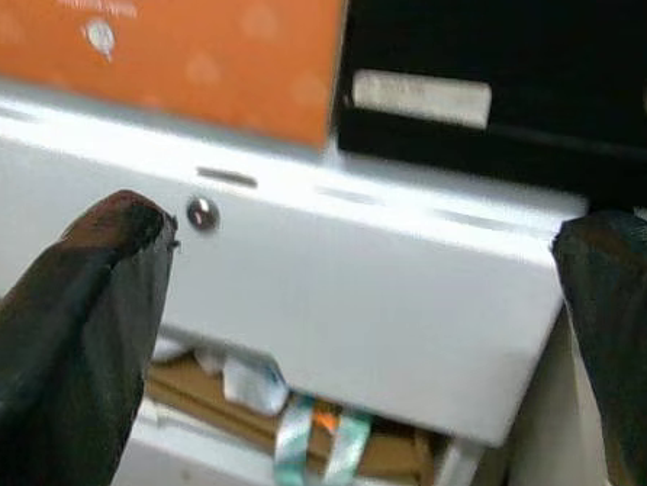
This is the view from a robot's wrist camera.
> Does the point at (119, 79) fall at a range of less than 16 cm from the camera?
no
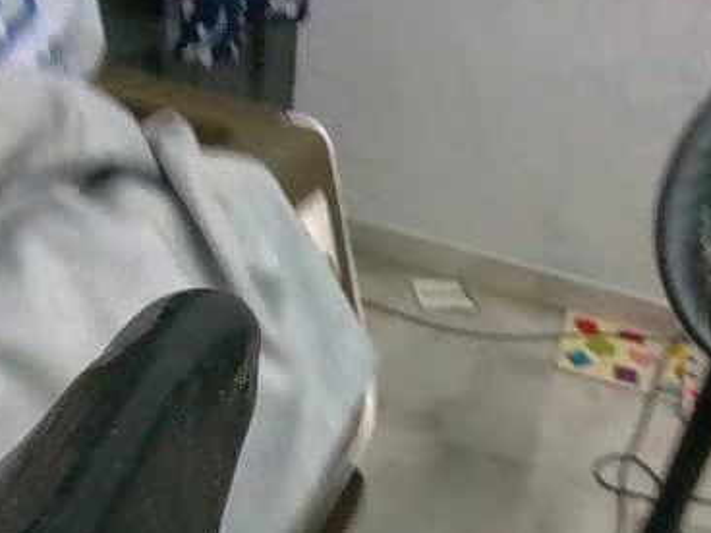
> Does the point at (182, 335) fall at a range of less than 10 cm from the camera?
yes
